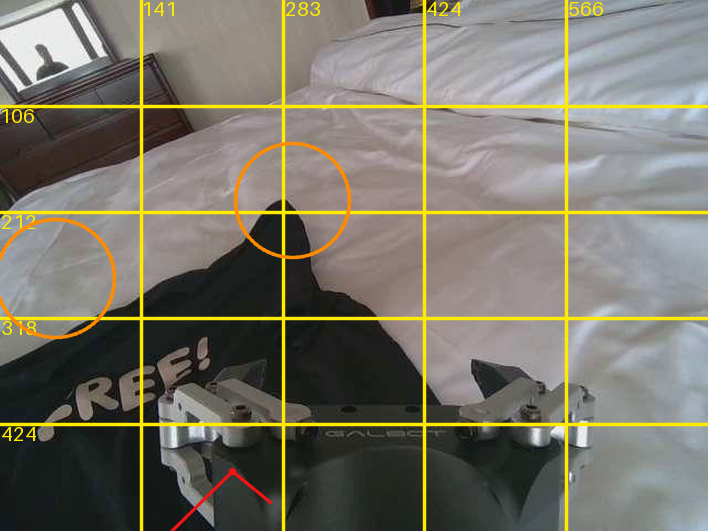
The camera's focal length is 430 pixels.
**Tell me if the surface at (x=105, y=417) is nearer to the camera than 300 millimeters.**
no

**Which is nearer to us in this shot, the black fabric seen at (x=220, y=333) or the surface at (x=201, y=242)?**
the black fabric seen at (x=220, y=333)

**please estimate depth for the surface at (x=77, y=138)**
2605 millimeters

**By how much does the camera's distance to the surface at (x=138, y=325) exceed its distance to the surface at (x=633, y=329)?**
212 millimeters

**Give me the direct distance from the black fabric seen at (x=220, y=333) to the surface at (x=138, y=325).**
113 millimeters

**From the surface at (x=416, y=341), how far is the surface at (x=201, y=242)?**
423 millimeters

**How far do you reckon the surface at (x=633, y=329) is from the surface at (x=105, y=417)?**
452 millimeters

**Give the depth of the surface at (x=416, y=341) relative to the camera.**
360 millimeters

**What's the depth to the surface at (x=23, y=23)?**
2630 millimeters

